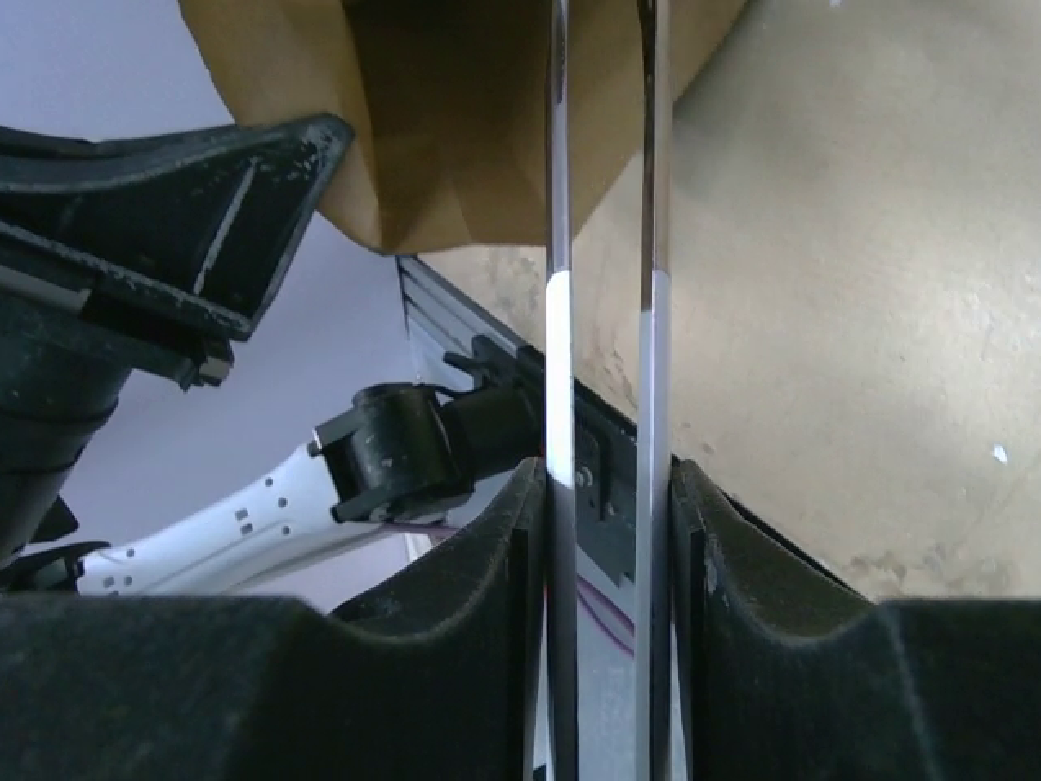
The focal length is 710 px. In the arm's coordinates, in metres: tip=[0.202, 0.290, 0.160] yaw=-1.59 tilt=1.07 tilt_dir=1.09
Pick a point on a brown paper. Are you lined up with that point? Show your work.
Brown paper: at (420, 66)
Where the gripper would land if lowered straight down: (1016, 332)
Gap right in the image ≈ -0.191 m
Gap up in the image ≈ 0.070 m
Image right, in the arm's axes = (cos(yaw), sin(yaw)) = (cos(-1.59), sin(-1.59)) = (-0.019, -1.000)
Image up, in the arm's axes = (-sin(yaw), cos(yaw)) = (1.000, -0.019)
Move = gap right * image right + gap up * image up = -0.191 * (-0.019, -1.000) + 0.070 * (1.000, -0.019) = (0.074, 0.190) m
Goal = tip + move = (0.202, 0.290) + (0.074, 0.190) = (0.276, 0.480) m
Length of the move = sqrt(0.074^2 + 0.190^2) = 0.204 m
Lined up (within 0.02 m)? 0.204 >= 0.02, so no
